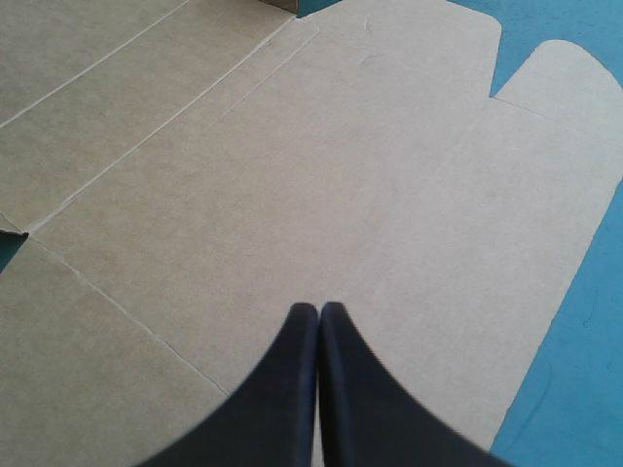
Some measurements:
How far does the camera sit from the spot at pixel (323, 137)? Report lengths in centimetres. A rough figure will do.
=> 34cm
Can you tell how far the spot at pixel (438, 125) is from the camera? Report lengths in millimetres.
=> 346mm
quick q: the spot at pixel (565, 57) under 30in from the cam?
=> Yes
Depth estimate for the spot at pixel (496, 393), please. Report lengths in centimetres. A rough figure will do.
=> 24cm
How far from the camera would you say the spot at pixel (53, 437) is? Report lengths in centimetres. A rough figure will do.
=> 23cm
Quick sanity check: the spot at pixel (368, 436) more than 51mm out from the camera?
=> Yes
